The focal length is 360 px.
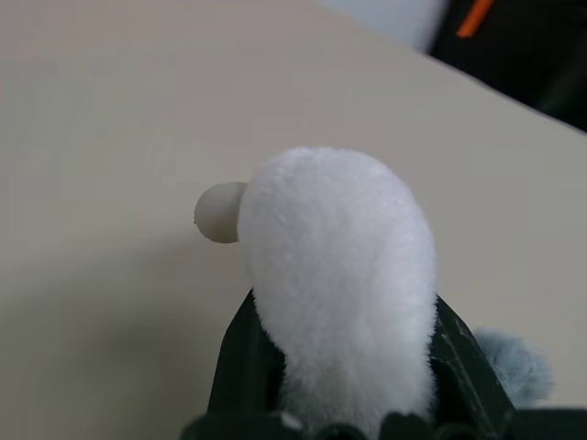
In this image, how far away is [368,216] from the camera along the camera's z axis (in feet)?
0.203

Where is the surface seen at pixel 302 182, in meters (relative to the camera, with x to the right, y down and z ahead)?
(0.002, -0.007, 0.066)

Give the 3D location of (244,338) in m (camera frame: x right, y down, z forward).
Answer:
(-0.009, 0.022, 0.068)

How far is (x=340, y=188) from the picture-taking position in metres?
0.064

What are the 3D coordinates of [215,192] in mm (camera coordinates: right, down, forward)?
(-20, -7, 91)

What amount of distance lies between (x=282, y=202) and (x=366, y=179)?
0.63 inches

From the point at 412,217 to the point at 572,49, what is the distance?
3.517ft

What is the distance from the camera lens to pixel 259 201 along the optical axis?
0.068m

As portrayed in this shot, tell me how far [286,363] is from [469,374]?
32mm

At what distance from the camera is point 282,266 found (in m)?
0.062

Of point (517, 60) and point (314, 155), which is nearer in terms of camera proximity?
point (314, 155)

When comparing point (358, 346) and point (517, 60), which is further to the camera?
point (517, 60)

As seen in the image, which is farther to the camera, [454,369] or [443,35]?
[443,35]

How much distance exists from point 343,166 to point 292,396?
0.042 m

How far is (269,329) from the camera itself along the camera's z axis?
6.4cm

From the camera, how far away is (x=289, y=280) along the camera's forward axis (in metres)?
0.061

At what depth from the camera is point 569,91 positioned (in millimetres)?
883

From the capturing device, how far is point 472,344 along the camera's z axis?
0.067m

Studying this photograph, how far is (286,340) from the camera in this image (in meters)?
0.061

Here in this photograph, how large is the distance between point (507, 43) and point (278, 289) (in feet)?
3.660
